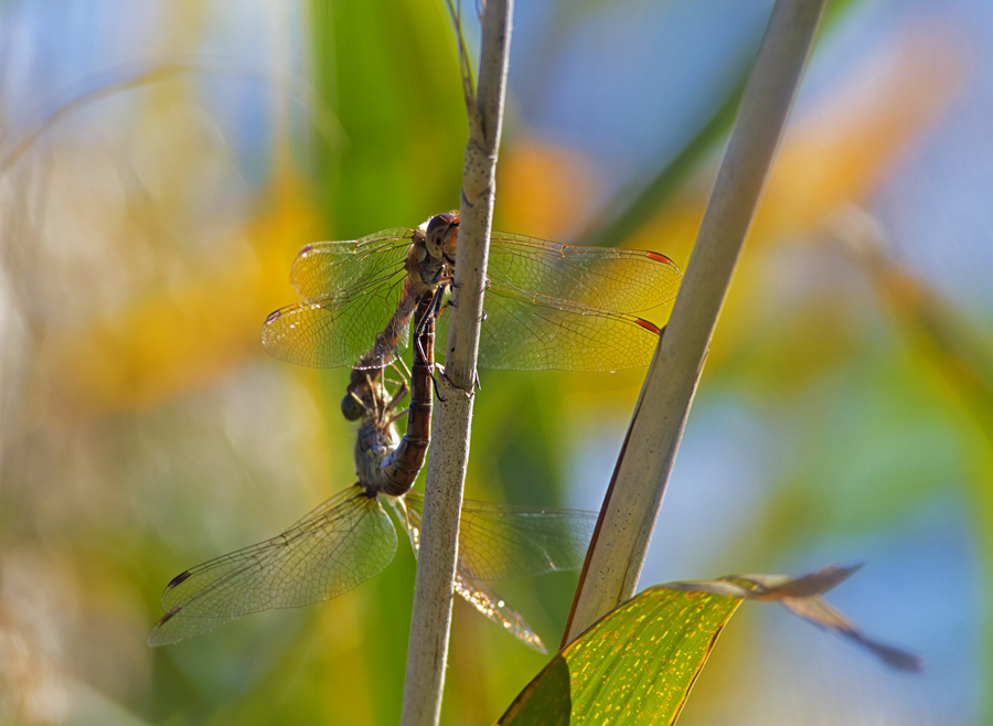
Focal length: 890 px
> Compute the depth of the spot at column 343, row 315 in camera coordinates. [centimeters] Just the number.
10.8
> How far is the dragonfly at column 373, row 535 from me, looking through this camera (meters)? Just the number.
0.122
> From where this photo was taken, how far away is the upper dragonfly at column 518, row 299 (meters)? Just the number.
0.106
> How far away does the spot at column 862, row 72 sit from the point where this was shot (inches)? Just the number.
6.6
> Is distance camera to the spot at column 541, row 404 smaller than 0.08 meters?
No
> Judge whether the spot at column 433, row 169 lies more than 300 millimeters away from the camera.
No
